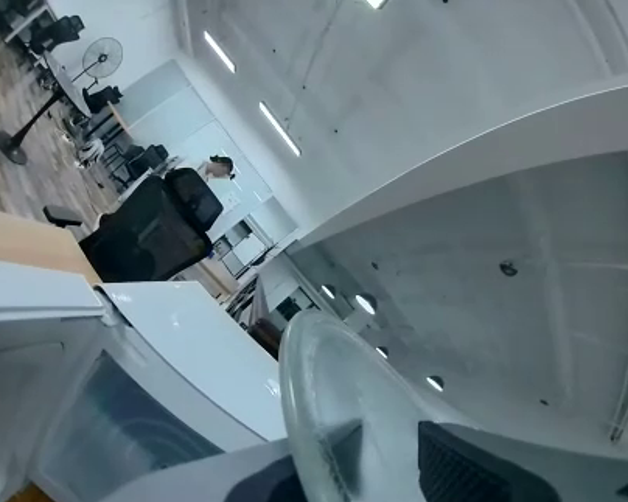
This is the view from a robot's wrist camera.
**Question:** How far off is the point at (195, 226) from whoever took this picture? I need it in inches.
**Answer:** 47.5

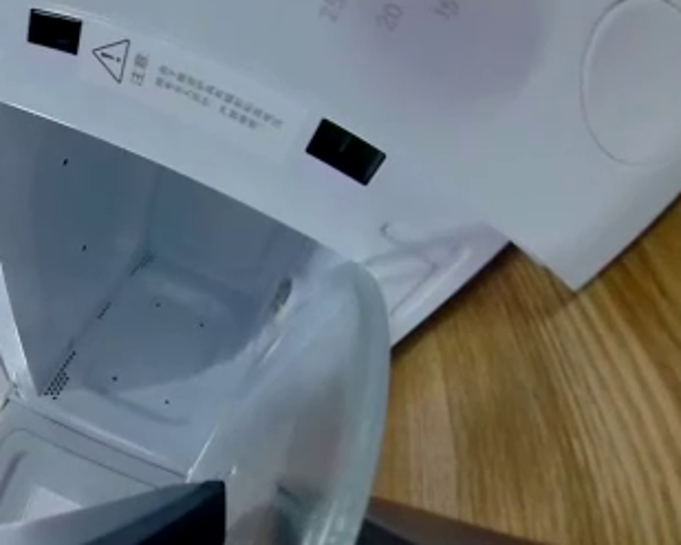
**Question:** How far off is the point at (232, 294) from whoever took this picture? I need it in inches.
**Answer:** 17.6

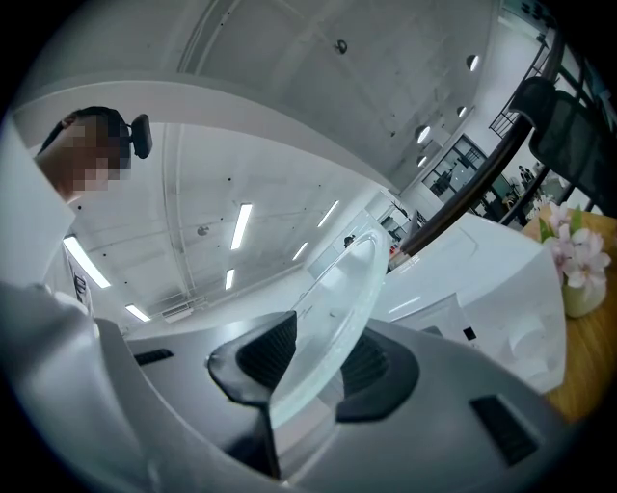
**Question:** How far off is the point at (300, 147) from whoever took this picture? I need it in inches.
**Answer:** 45.2

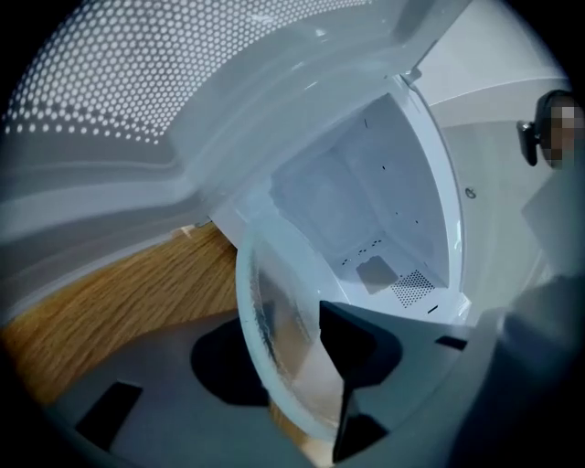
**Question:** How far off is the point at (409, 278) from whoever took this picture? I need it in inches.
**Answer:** 8.2

